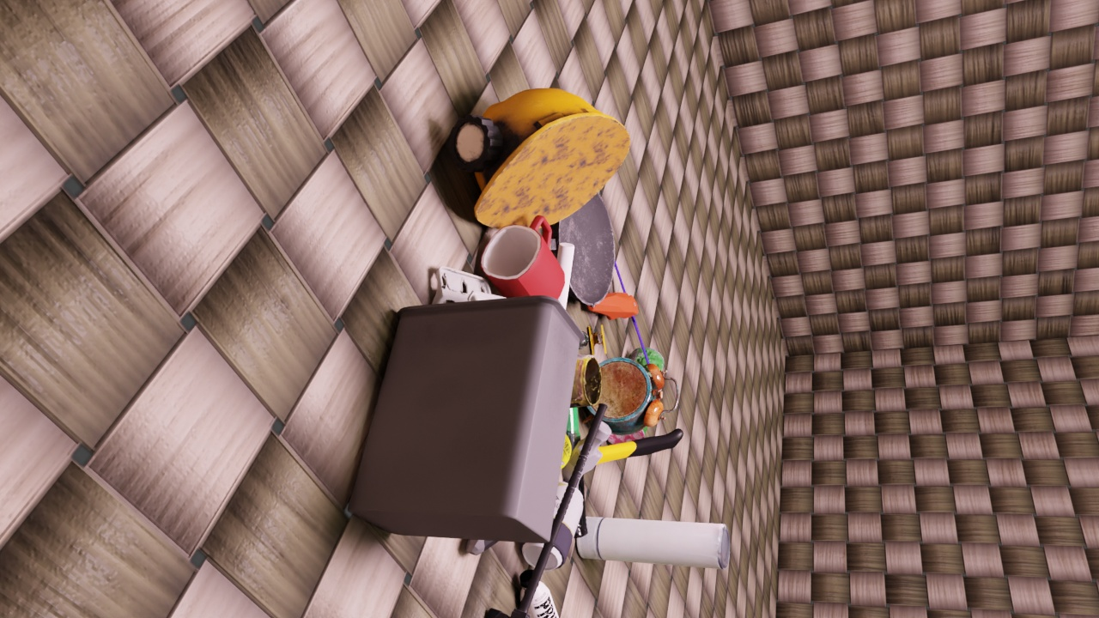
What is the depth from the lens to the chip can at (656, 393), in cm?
146.8
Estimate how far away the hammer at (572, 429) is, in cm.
122.4
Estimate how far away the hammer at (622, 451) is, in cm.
122.9
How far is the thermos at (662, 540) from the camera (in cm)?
121.3
